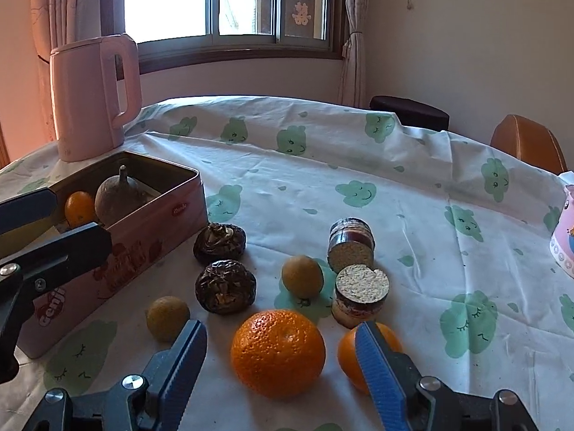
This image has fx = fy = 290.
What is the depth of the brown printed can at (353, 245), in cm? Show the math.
Real size: about 3.2 cm
Endpoints: (328, 245), (374, 245)
Size in pixels = 374 - 328 = 46 px
Distance from the camera = focal length * real size / size in pixels = 290 * 3.2 / 46 = 20.2 cm
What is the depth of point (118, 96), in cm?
41.2
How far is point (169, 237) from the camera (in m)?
0.216
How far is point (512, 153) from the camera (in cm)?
90.9
